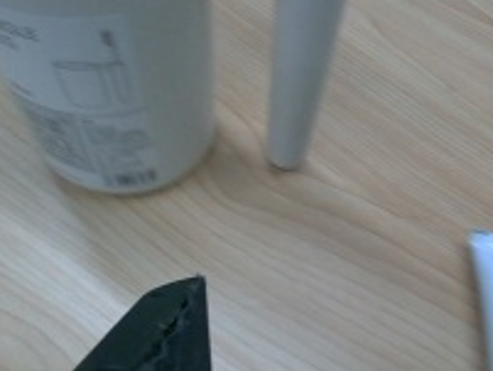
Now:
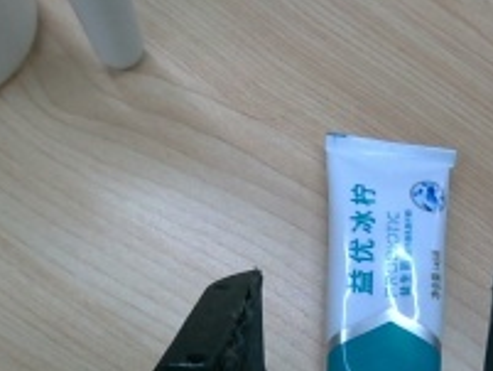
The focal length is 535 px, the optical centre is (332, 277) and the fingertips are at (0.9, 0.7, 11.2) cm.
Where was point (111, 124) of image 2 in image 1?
[278, 215]
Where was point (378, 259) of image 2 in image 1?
out of view
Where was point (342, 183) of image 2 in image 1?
[492, 272]
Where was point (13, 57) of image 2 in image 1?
[196, 156]
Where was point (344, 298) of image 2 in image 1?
out of view
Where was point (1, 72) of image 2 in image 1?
[185, 167]
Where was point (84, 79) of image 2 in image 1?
[252, 177]
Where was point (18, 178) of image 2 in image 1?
[196, 257]
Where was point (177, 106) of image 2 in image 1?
[334, 203]
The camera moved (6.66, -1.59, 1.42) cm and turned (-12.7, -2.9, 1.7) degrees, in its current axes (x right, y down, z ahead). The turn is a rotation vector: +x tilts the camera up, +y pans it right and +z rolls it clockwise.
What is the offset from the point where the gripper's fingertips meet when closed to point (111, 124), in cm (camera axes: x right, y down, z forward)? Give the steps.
Match in image 1: (278, 215)
Lens distortion: small
Corrected for the turn = (278, 215) rotated by (12.7, 2.9, -1.7) degrees = (300, 91)
Disparity in x = 300 - 111 = 189 px
Pixels from centre = 300 - 332 = -32 px
Depth = (focal length × move right - pixels from centre × move ahead) / disparity = (535 × 6.66 - (-32) × 1.42) / 189 = (3563.1 - (-45.44)) / 189 = 3608.54 / 189 = 19.1 cm
Right of the camera = (x - centre x) × depth / focal length = (111 - 332) × 19.1 / 535 = -7.9 cm
Down from the camera = (y - centre y) × depth / focal length = (124 - 277) × 19.1 / 535 = -5.5 cm
From the fingertips = (right, down, depth) - fingertips = (-7.9, -5.5, 19.1) - (0.9, 0.7, 11.2) = (-8.8, -6.2, 7.9) cm
If I closed now, would that point be between the fingertips? no
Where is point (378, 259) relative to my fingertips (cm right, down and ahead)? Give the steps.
Match in image 1: out of view, so can't triangulate
Depth by eye ≈ 16.9 cm
Right of the camera = (x - centre x) × depth / focal length = (378 - 332) × 16.9 / 535 = 1.5 cm
Down from the camera = (y - centre y) × depth / focal length = (259 - 277) × 16.9 / 535 = -0.6 cm
From the fingertips = (right, down, depth) - fingertips = (1.5, -0.6, 16.9) - (0.9, 0.7, 11.2) = (0.6, -1.3, 5.7) cm
If I closed now, would that point be between the fingertips? no
